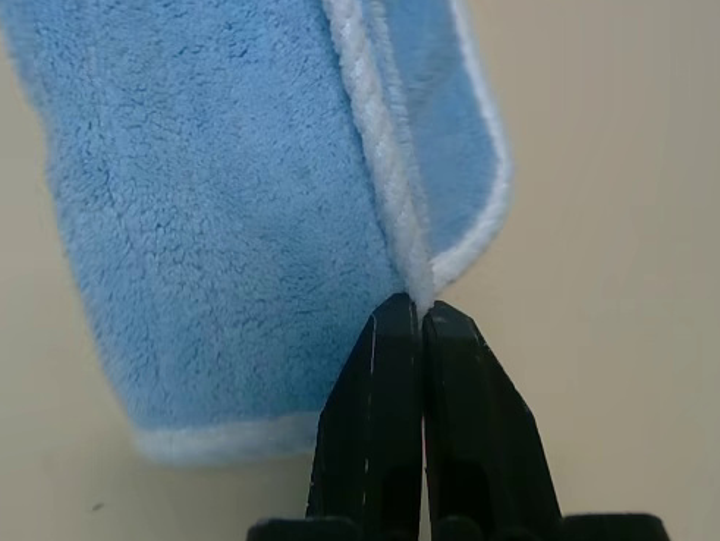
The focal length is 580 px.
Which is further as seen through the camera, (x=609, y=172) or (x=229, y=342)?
(x=609, y=172)

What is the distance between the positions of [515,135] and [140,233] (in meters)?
0.122

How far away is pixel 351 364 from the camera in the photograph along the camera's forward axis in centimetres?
10.2

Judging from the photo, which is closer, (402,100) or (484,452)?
(484,452)

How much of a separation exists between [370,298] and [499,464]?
62 mm

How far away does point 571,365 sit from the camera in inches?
7.72

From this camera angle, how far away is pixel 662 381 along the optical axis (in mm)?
212

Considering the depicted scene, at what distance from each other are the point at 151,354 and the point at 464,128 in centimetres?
9.2

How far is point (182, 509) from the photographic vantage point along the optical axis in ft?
0.481

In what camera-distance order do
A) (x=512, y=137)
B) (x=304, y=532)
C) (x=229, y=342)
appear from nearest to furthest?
(x=304, y=532)
(x=229, y=342)
(x=512, y=137)

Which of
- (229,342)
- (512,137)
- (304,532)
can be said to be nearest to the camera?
(304,532)

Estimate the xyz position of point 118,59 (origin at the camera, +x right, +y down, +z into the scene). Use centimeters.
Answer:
(-5.4, -4.7, 12.7)

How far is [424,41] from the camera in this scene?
148 mm

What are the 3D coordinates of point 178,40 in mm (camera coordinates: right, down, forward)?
(-42, -53, 132)

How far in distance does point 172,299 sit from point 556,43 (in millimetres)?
153

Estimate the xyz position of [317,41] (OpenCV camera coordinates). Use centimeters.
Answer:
(-1.0, -5.4, 13.7)

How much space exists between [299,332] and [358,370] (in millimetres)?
37

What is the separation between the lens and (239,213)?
13.2 centimetres

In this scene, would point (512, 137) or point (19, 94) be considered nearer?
point (19, 94)

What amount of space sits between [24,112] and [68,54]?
0.066ft

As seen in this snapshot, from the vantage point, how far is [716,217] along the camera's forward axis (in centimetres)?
22.6

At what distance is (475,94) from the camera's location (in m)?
0.148

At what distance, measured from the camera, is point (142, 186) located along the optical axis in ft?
0.416
